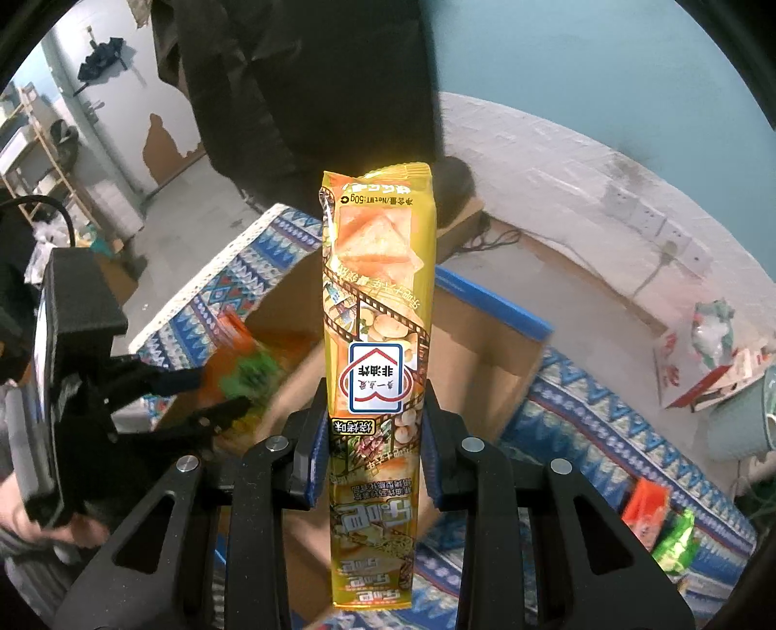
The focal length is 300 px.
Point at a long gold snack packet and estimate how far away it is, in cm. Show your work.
Location: (381, 217)
Opposite edges: (327, 388), (424, 385)
Size in pixels = sqrt((424 - 327)^2 + (388 - 385)^2) = 97 px
Real size: about 3.1 cm
Distance from the camera = focal length * real size / size in pixels = 300 * 3.1 / 97 = 9.6 cm
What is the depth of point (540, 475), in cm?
6.4
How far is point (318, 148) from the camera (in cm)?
55.7
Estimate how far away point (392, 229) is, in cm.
9.5
